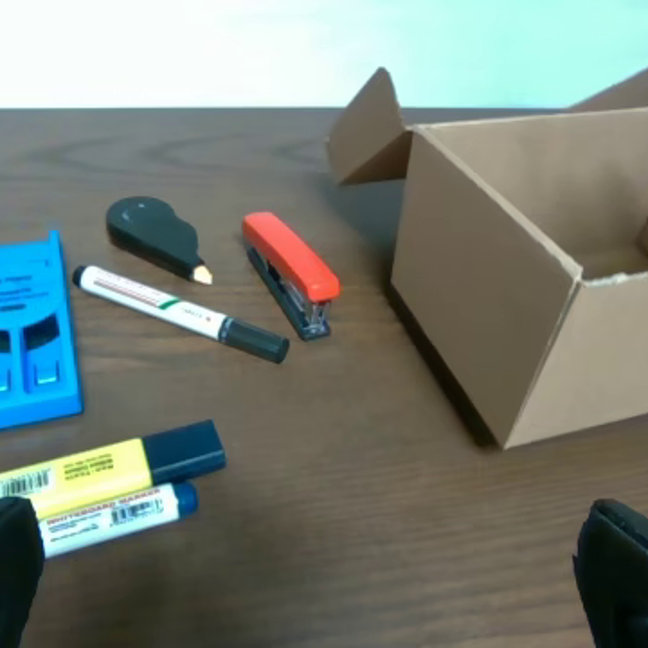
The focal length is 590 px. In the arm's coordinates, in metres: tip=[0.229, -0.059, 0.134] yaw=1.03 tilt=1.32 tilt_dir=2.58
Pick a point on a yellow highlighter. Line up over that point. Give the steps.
Yellow highlighter: pixel (175, 456)
Spot straight below the gripper: below the picture
Error right in the picture ≈ -0.043 m
Error up in the picture ≈ 0.107 m
Picture right, in the arm's axes = (cos(yaw), sin(yaw)) = (cos(1.03), sin(1.03)) = (0.515, 0.857)
Picture up, in the arm's axes = (-sin(yaw), cos(yaw)) = (-0.857, 0.515)
Move = error right × picture right + error up × picture up = -0.043 × (0.515, 0.857) + 0.107 × (-0.857, 0.515) = (-0.114, 0.018) m
New position = tip + move = (0.229, -0.059) + (-0.114, 0.018) = (0.115, -0.041) m
Distance to move = √((-0.114)² + 0.018²) = 0.115 m
Already lined up (within 0.02 m)? 0.115 ≥ 0.02, so no
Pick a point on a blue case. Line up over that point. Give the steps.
Blue case: pixel (18, 378)
Spot straight below the gripper: below the picture
Error right in the picture ≈ -0.124 m
Error up in the picture ≈ 0.142 m
Picture right, in the arm's axes = (cos(yaw), sin(yaw)) = (cos(1.03), sin(1.03)) = (0.515, 0.857)
Picture up, in the arm's axes = (-sin(yaw), cos(yaw)) = (-0.857, 0.515)
Move = error right × picture right + error up × picture up = -0.124 × (0.515, 0.857) + 0.142 × (-0.857, 0.515) = (-0.186, -0.033) m
New position = tip + move = (0.229, -0.059) + (-0.186, -0.033) = (0.043, -0.092) m
Distance to move = √((-0.186)² + (-0.033)²) = 0.189 m
Already lined up (within 0.02 m)? 0.189 ≥ 0.02, so no
